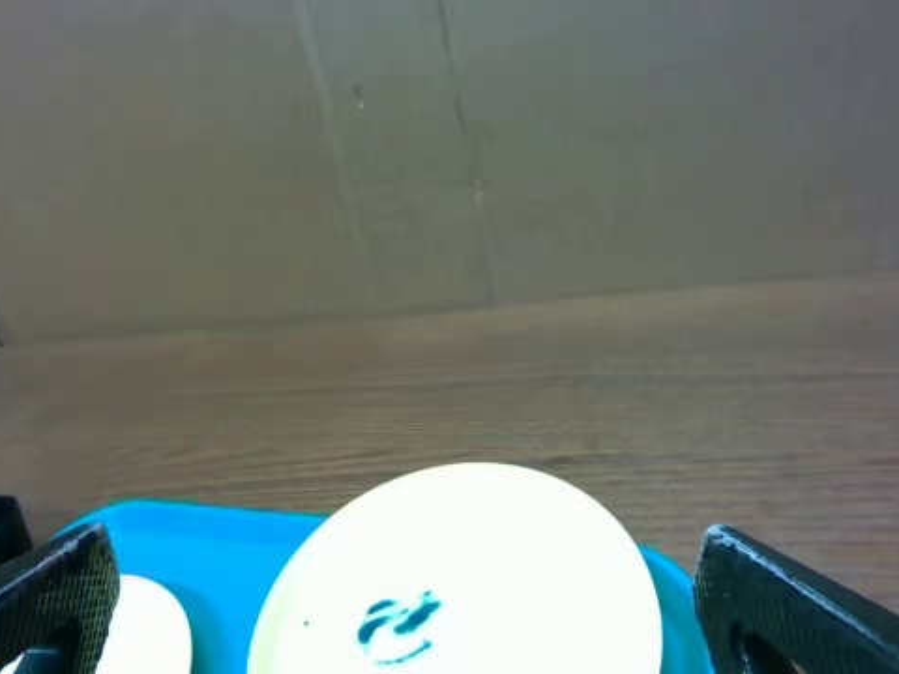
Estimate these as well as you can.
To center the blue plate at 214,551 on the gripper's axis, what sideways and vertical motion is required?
left by 12.5 cm, then down by 22.2 cm
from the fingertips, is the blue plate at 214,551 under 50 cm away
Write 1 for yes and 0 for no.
1
